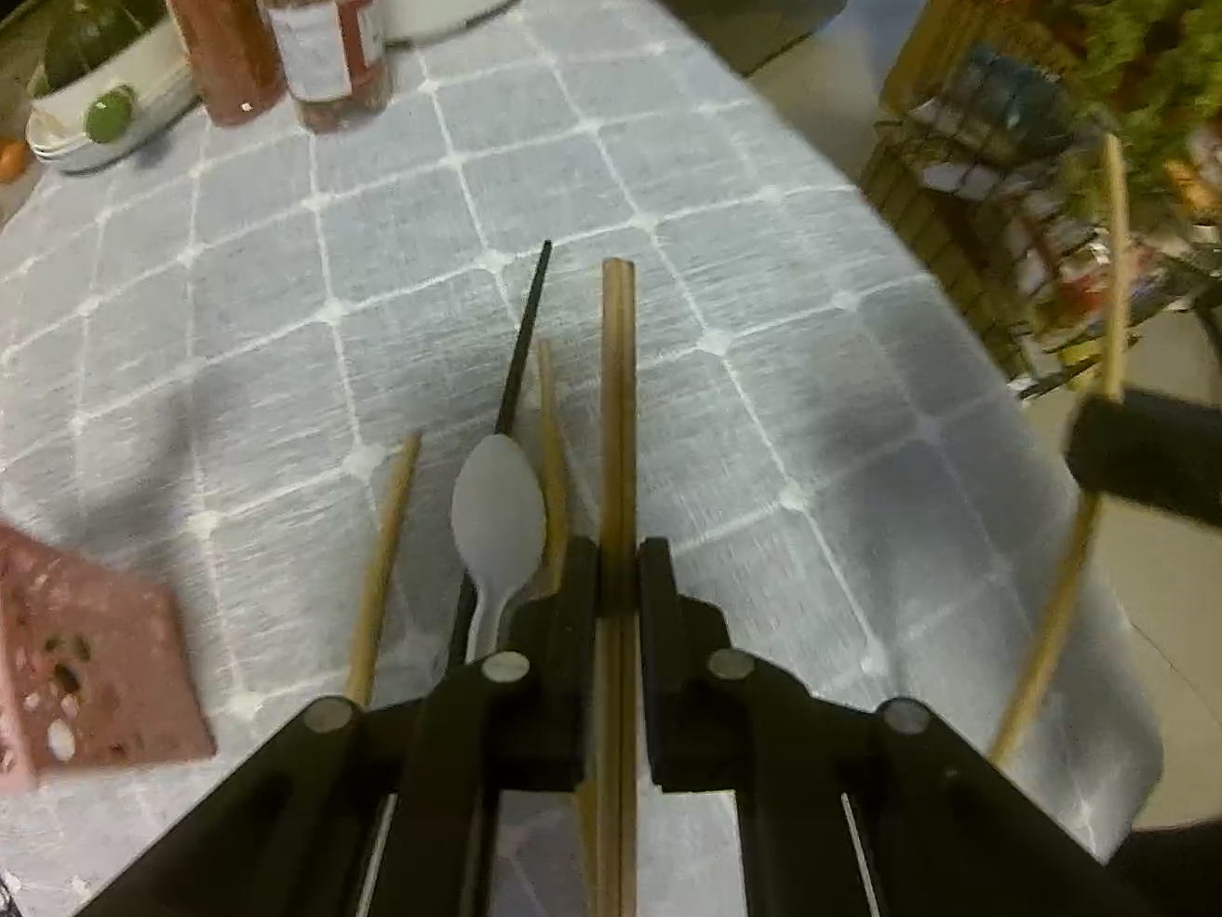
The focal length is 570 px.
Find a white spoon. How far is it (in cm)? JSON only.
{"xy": [498, 518], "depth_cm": 18.3}
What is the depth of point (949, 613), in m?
0.185
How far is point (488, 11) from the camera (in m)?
0.302
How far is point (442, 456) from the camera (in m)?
0.198
